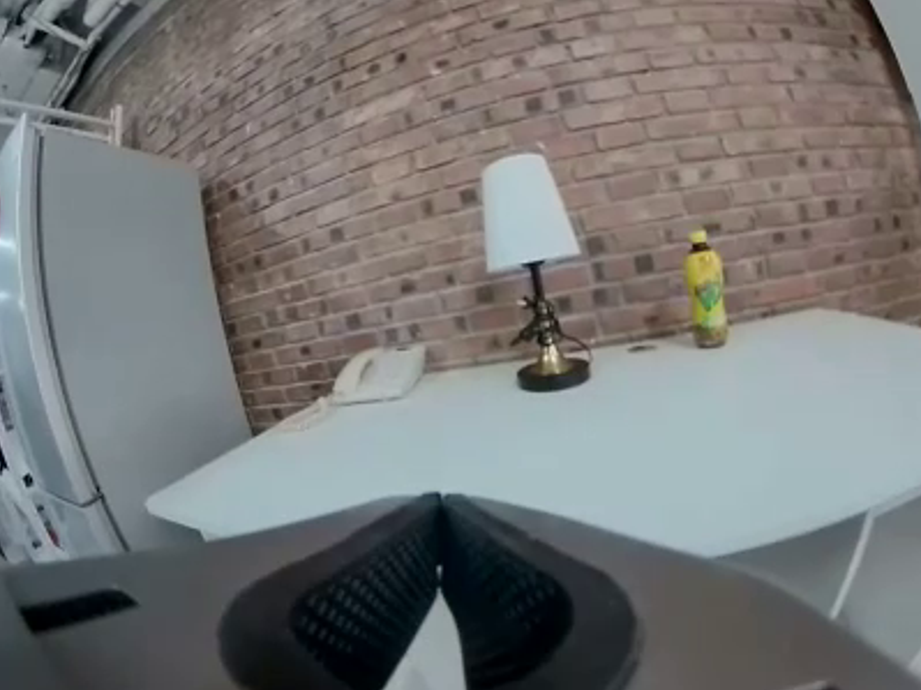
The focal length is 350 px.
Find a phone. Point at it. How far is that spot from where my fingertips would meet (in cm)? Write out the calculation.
Where the fingertips would meet: pixel (427, 483), depth ≈ 10.7 cm
Phone: pixel (379, 377), depth ≈ 74.8 cm
Forward = object depth - fingertip depth = 74.8 - 10.7 = 64.1 cm
Right of the fingertips ≈ -14.6 cm
Down from the fingertips ≈ 7.2 cm
Straight-line distance = sqrt(forward^2 + right^2 + down^2) = sqrt(64.1^2 + (-14.6)^2 + 7.2^2) = 66.1 cm
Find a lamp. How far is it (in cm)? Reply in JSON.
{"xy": [527, 229], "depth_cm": 51.5}
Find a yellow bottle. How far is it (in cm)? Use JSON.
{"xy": [702, 268], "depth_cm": 53.3}
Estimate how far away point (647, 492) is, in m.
0.262
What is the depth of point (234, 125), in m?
0.926
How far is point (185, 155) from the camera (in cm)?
99.3
